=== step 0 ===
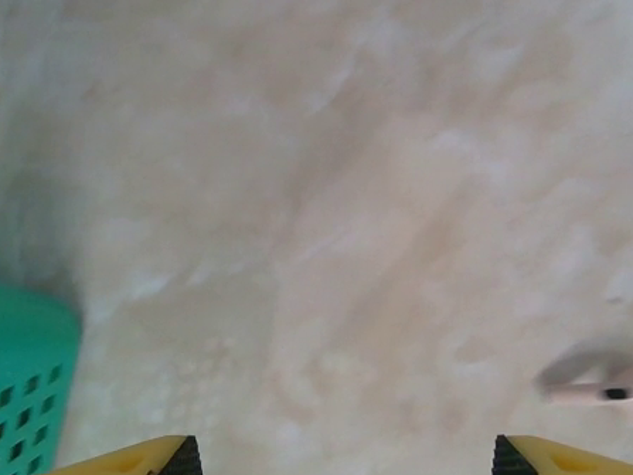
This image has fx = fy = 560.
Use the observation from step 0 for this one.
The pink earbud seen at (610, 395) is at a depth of 15.2 centimeters.
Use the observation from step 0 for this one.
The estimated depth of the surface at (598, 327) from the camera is 16.4 centimeters.
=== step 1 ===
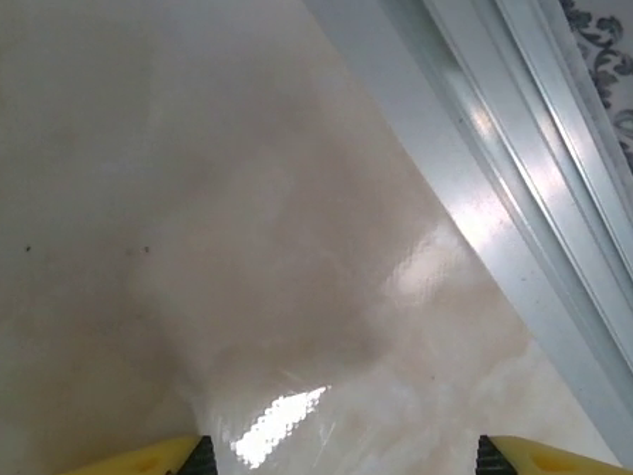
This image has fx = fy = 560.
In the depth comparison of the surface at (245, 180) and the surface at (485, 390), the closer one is the surface at (245, 180).
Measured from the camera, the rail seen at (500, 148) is 12.8 centimeters away.
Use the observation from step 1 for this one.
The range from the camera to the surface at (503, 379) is 12.2 centimeters.
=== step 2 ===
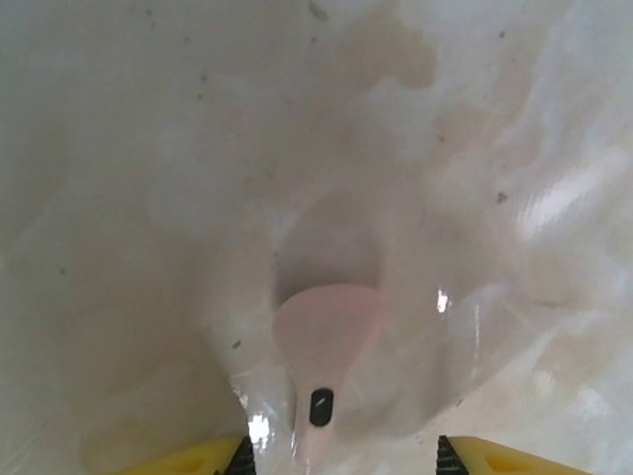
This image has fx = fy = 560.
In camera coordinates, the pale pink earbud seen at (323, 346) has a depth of 8.8 centimeters.
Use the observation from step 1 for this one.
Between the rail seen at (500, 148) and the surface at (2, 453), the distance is 11.2 centimeters.
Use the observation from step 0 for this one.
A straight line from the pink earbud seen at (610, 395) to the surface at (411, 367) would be 5.8 centimeters long.
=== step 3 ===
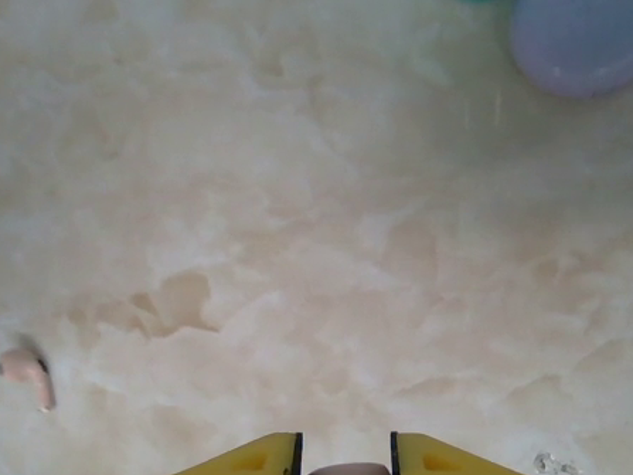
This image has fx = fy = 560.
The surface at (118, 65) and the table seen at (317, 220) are 12.5 centimeters apart.
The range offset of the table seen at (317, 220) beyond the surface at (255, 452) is 14.3 centimeters.
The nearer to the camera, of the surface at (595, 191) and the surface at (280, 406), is the surface at (595, 191).
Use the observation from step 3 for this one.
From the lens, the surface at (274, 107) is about 23.6 centimeters away.
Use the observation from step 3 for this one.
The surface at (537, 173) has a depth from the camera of 19.8 centimeters.
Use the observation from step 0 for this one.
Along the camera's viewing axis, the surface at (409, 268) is 17.9 centimeters out.
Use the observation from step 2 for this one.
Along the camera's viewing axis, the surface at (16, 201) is 7.1 centimeters out.
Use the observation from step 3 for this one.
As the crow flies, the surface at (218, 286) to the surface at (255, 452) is 16.0 centimeters.
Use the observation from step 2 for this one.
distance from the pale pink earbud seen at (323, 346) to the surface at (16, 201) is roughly 4.7 centimeters
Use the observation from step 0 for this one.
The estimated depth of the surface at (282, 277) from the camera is 19.0 centimeters.
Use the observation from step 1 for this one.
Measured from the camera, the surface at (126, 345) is 8.5 centimeters away.
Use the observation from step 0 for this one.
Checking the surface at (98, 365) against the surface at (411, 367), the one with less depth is the surface at (411, 367).
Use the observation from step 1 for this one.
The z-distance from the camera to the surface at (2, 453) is 8.1 centimeters.
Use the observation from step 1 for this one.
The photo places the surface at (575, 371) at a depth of 15.6 centimeters.
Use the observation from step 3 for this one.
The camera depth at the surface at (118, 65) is 26.6 centimeters.
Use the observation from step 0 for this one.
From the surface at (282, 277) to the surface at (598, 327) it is 10.1 centimeters.
